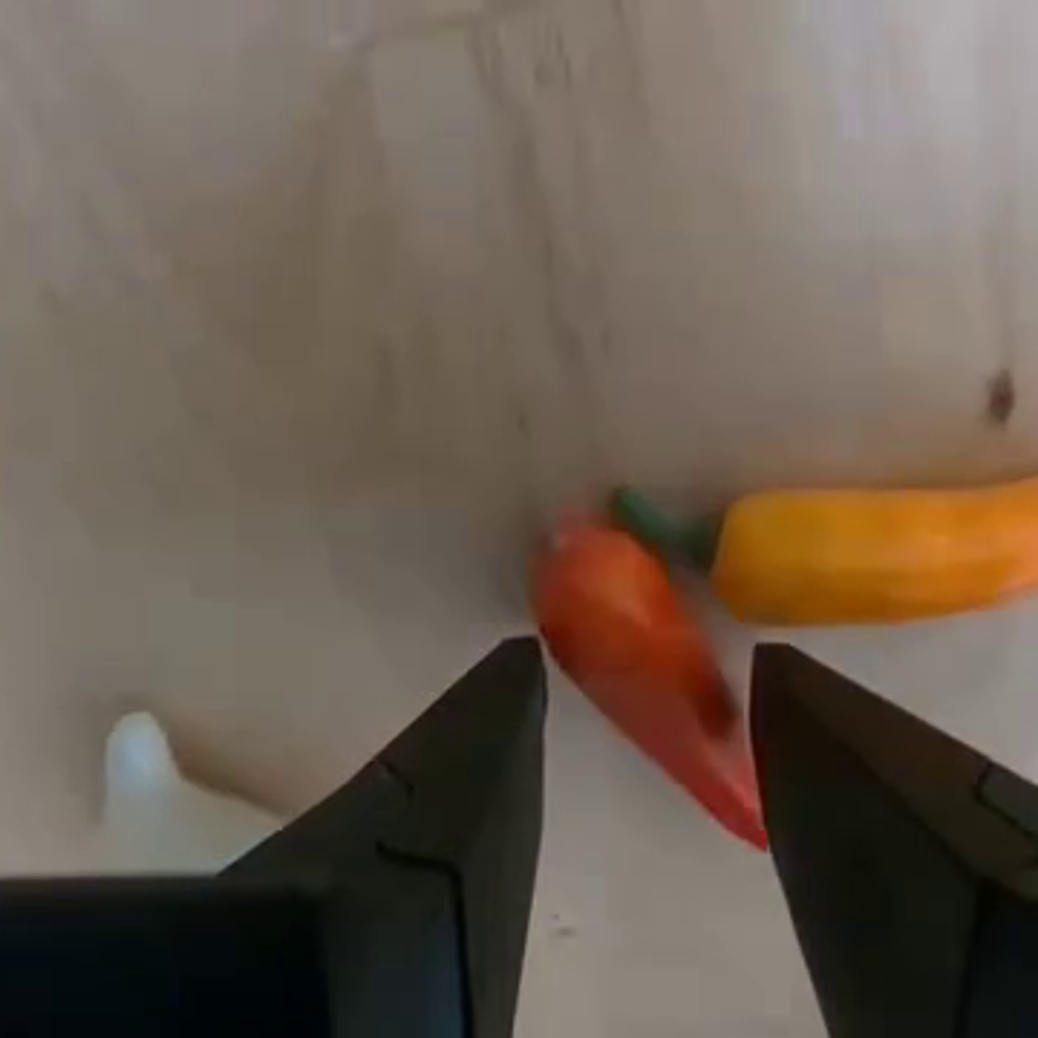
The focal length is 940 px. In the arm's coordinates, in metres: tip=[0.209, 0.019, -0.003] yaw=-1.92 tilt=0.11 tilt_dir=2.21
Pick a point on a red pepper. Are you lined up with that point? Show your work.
Red pepper: pixel (630, 624)
Going straight down, the gripper lands at: (652, 684)
Offset right in the picture ≈ -0.003 m
Offset up in the picture ≈ 0.011 m
Picture right, in the arm's axes = (cos(yaw), sin(yaw)) = (cos(-1.92), sin(-1.92)) = (-0.342, -0.940)
Picture up, in the arm's axes = (-sin(yaw), cos(yaw)) = (0.940, -0.342)
Move = offset right × picture right + offset up × picture up = -0.003 × (-0.342, -0.940) + 0.011 × (0.940, -0.342) = (0.011, -0.001) m
New position = tip + move = (0.209, 0.019) + (0.011, -0.001) = (0.220, 0.018) m
Distance to move = √(0.011² + (-0.001)²) = 0.011 m
Lined up (within 0.02 m)? 0.011 < 0.02, so yes
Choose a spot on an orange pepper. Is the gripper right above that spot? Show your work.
Orange pepper: pixel (938, 543)
Going straight down, the gripper lands at: (652, 684)
Offset right in the picture ≈ 0.029 m
Offset up in the picture ≈ 0.021 m
Picture right, in the arm's axes = (cos(yaw), sin(yaw)) = (cos(-1.92), sin(-1.92)) = (-0.342, -0.940)
Picture up, in the arm's axes = (-sin(yaw), cos(yaw)) = (0.940, -0.342)
Move = offset right × picture right + offset up × picture up = 0.029 × (-0.342, -0.940) + 0.021 × (0.940, -0.342) = (0.010, -0.034) m
New position = tip + move = (0.209, 0.019) + (0.010, -0.034) = (0.219, -0.015) m
Distance to move = √(0.010² + (-0.034)²) = 0.035 m
Lined up (within 0.02 m)? 0.035 ≥ 0.02, so no
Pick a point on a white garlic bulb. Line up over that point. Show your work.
White garlic bulb: pixel (154, 777)
Going straight down, the gripper lands at: (652, 684)
Offset right in the picture ≈ -0.064 m
Offset up in the picture ≈ -0.018 m
Picture right, in the arm's axes = (cos(yaw), sin(yaw)) = (cos(-1.92), sin(-1.92)) = (-0.342, -0.940)
Picture up, in the arm's axes = (-sin(yaw), cos(yaw)) = (0.940, -0.342)
Move = offset right × picture right + offset up × picture up = -0.064 × (-0.342, -0.940) + (-0.018) × (0.940, -0.342) = (0.005, 0.066) m
New position = tip + move = (0.209, 0.019) + (0.005, 0.066) = (0.214, 0.085) m
Distance to move = √(0.005² + 0.066²) = 0.066 m
Lined up already (within 0.02 m)? 0.066 ≥ 0.02, so no
